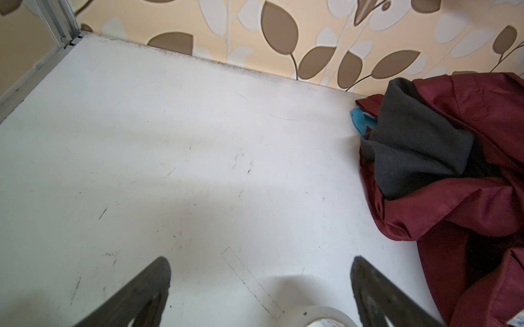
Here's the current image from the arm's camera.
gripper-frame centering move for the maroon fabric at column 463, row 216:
Right 286 mm / down 90 mm.
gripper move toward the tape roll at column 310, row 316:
Right 50 mm / down 124 mm / forward 37 mm.
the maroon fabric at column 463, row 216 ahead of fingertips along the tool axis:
132 mm.
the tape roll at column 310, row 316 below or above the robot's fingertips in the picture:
Below.
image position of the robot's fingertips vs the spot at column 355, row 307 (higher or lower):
Higher.
